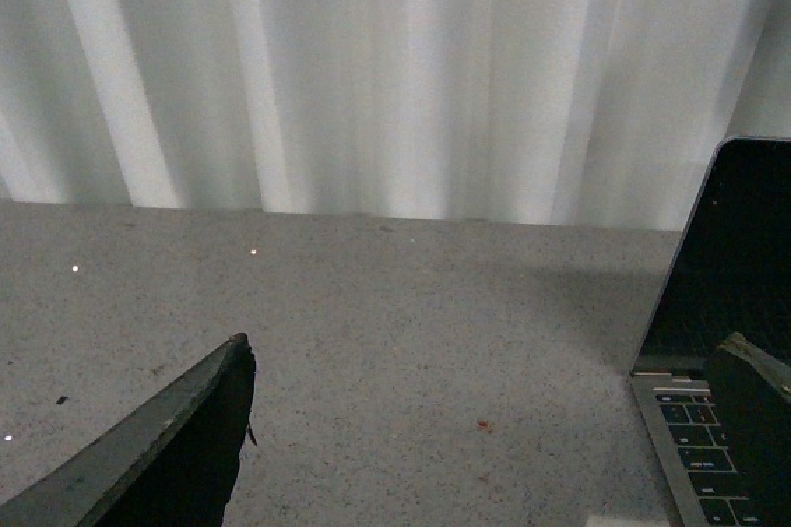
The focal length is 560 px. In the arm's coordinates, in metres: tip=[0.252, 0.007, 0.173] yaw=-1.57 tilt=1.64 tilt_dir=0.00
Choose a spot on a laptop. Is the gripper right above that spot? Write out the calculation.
Laptop: at (774, 264)
Spot straight below the gripper: below the image
Offset right in the image ≈ 0.220 m
Offset up in the image ≈ 0.234 m
Image right, in the arm's axes = (cos(yaw), sin(yaw)) = (cos(-1.57), sin(-1.57)) = (0.001, -1.000)
Image up, in the arm's axes = (-sin(yaw), cos(yaw)) = (1.000, 0.001)
Move = offset right * image right + offset up * image up = 0.220 * (0.001, -1.000) + 0.234 * (1.000, 0.001) = (0.234, -0.220) m
New position = tip + move = (0.252, 0.007) + (0.234, -0.220) = (0.486, -0.213) m
Length of the move = sqrt(0.234^2 + (-0.220)^2) = 0.321 m
Lined up (within 0.02 m)? 0.321 >= 0.02, so no
